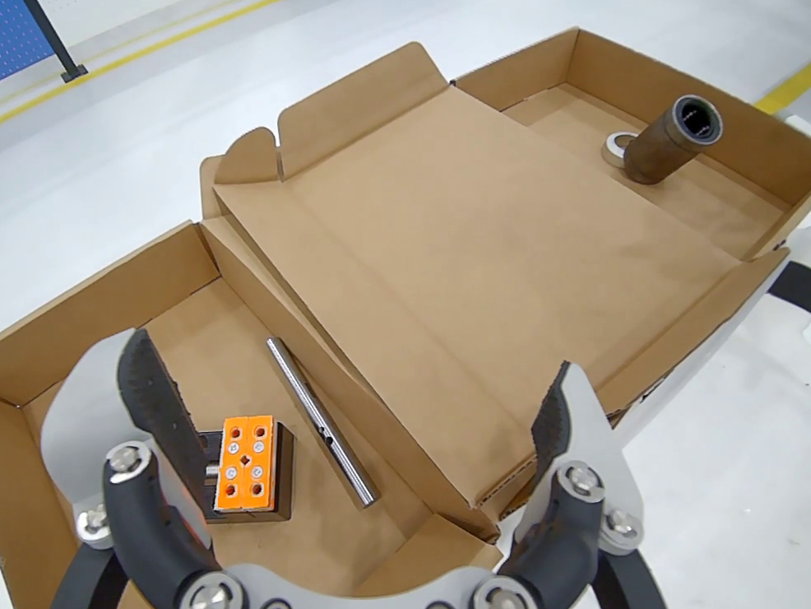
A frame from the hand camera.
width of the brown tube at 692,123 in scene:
4.8 cm
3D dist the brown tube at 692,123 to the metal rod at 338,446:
44.3 cm
